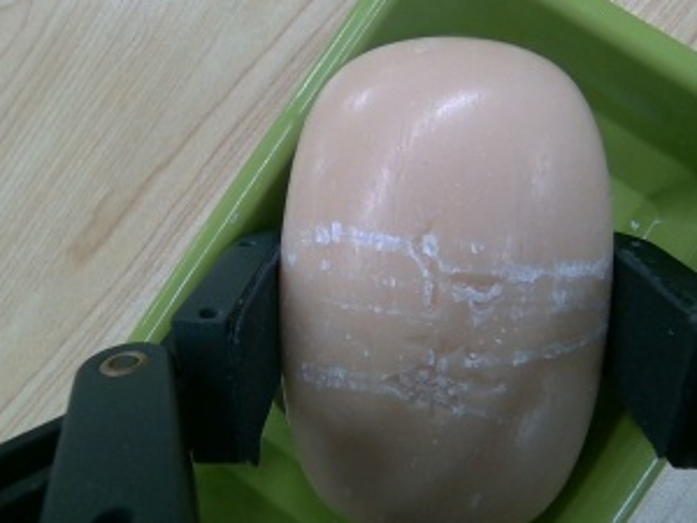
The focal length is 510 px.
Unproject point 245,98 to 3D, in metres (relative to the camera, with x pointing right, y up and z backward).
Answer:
(-0.027, 0.043, -0.135)

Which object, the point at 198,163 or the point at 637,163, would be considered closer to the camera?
the point at 637,163

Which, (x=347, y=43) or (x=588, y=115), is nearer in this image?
(x=588, y=115)

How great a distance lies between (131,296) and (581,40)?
0.12 m

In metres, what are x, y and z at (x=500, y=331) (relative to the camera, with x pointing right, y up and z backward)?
(0.021, -0.010, -0.068)

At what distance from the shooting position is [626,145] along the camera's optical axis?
104mm

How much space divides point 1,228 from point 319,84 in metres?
0.10

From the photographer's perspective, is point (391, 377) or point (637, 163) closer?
point (391, 377)

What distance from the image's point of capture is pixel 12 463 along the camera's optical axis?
0.215 ft

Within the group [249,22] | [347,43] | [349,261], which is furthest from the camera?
[249,22]

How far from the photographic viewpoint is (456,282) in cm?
6.7

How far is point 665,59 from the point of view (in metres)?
0.08

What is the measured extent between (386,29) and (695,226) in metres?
0.08

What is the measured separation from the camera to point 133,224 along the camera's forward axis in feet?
0.45

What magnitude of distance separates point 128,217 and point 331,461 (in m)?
0.09

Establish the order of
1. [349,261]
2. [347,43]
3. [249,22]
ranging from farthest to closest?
[249,22] → [347,43] → [349,261]

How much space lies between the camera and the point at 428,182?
67 mm

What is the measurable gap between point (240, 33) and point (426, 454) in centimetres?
11.6

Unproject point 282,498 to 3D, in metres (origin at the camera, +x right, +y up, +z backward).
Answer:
(-0.015, -0.053, -0.114)

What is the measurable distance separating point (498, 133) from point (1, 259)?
5.51 inches

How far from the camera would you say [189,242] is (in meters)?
0.14

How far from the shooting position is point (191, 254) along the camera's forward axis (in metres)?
0.10

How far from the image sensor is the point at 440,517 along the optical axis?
0.07 metres
